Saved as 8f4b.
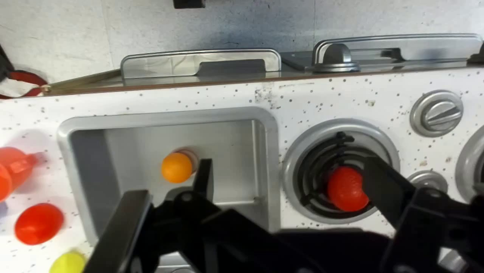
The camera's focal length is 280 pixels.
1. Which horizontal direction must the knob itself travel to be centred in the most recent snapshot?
left
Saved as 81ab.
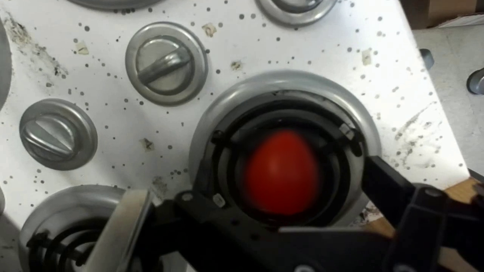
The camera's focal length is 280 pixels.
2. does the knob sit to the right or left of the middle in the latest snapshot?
left
